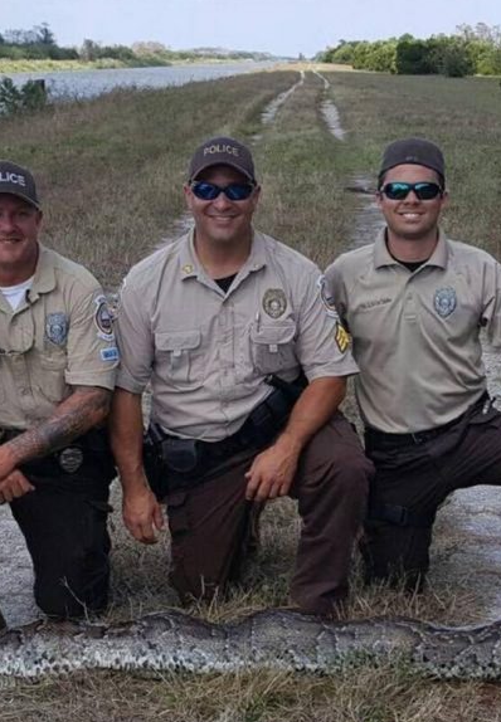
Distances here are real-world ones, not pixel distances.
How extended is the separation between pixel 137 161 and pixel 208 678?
20031 millimetres

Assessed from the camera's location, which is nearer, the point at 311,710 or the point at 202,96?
the point at 311,710

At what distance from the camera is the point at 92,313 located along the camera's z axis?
501 cm

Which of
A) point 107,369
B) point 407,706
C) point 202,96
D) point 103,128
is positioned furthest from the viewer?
point 202,96

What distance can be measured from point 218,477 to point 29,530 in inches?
34.5

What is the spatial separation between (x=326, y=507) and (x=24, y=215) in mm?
1796

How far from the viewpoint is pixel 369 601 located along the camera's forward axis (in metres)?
5.21

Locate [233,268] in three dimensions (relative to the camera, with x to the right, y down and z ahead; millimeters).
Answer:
(-75, -409, 5144)

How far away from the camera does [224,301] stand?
509 centimetres

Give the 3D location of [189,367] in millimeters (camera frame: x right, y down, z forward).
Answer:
(-271, 31, 5159)

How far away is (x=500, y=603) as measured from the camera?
5.35 m

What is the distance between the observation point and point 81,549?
5143 millimetres

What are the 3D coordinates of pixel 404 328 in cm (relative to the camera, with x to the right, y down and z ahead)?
(70, -15, 526)

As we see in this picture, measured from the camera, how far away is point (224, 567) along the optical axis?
208 inches

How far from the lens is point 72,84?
6807cm

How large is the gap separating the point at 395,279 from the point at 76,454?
1.65 meters

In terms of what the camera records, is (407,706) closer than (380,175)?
Yes

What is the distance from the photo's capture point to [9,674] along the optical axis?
14.9ft

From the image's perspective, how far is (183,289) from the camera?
16.9ft

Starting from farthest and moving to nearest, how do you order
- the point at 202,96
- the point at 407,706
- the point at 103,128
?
the point at 202,96 → the point at 103,128 → the point at 407,706

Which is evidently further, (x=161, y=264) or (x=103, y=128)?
(x=103, y=128)

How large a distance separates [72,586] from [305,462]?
1.19 m

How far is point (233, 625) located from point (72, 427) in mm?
1074
